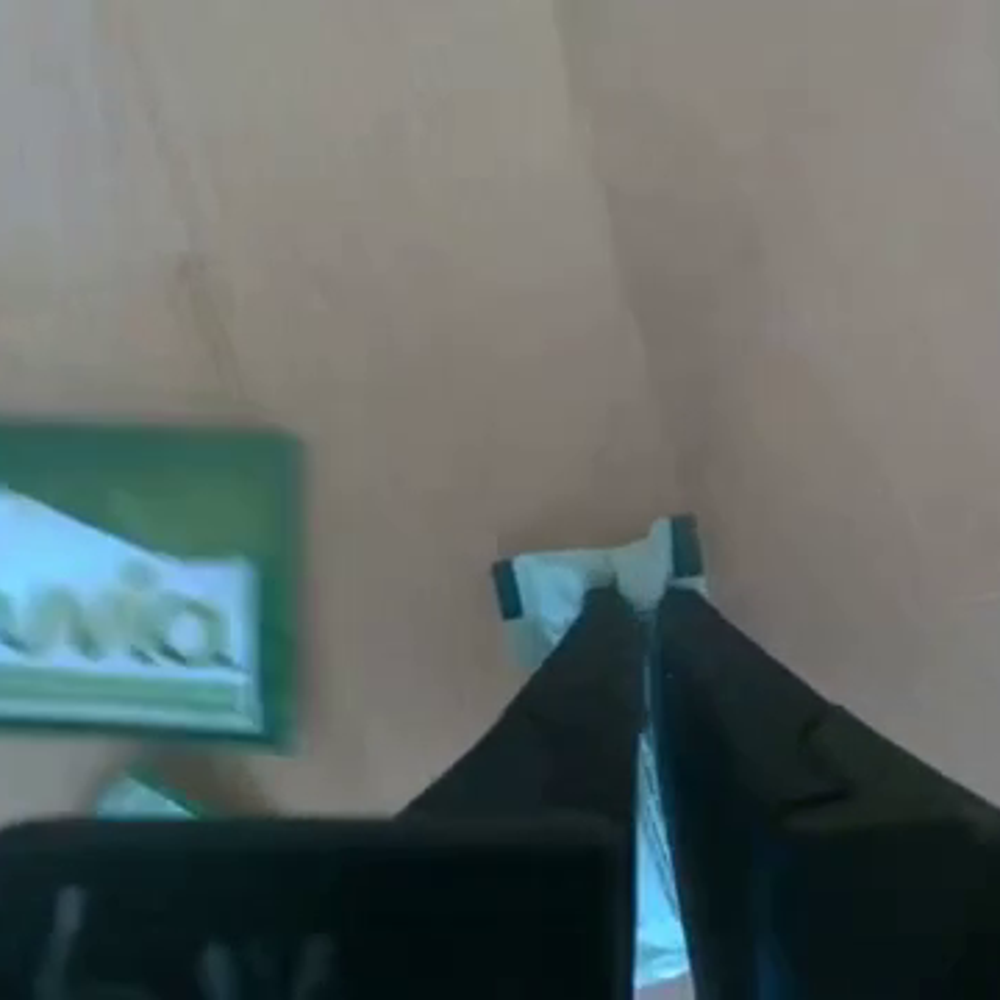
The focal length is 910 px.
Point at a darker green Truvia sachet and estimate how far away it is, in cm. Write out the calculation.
Position in the image: (84, 618)
Endpoints: (69, 729), (81, 424)
Size in pixels = √((81 - 69)² + (729 - 424)²) = 305 px
True size ≈ 3.9 cm
Distance = focal length × true size / size in pixels = 910 × 3.9 / 305 = 11.6 cm
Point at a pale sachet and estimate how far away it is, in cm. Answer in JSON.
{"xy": [609, 573], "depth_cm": 11.1}
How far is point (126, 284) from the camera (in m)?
0.108
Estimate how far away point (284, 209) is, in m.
0.106
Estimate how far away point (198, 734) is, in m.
0.115
